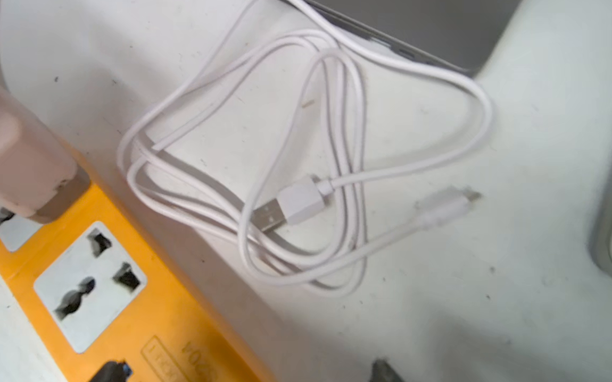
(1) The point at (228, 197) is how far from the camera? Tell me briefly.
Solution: Depth: 16.8 centimetres.
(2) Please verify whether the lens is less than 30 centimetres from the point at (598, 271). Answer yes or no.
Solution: yes
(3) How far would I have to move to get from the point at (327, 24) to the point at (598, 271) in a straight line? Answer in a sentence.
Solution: It's about 15.8 centimetres.
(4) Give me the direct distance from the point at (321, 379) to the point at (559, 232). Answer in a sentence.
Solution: They're about 11.5 centimetres apart.
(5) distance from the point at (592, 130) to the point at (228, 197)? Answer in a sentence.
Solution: It's about 16.9 centimetres.
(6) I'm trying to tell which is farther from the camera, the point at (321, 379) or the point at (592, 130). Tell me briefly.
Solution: the point at (592, 130)
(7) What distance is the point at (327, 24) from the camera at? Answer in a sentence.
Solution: That's 19.8 centimetres.
